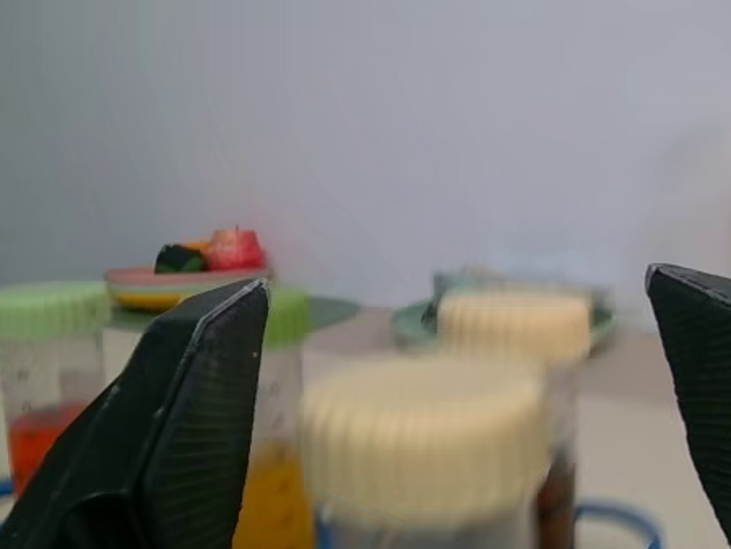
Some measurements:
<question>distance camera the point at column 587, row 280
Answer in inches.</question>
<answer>I'd estimate 23.9 inches.</answer>
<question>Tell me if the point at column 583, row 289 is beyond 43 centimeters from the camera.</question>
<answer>Yes</answer>
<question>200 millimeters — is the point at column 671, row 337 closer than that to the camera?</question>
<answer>Yes</answer>
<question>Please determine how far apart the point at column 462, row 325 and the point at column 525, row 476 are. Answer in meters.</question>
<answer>I get 0.050 meters.</answer>
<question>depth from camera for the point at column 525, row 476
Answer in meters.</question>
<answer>Somewhere near 0.095 meters.</answer>
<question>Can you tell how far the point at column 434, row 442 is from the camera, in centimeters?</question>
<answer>Roughly 9.0 centimeters from the viewpoint.</answer>
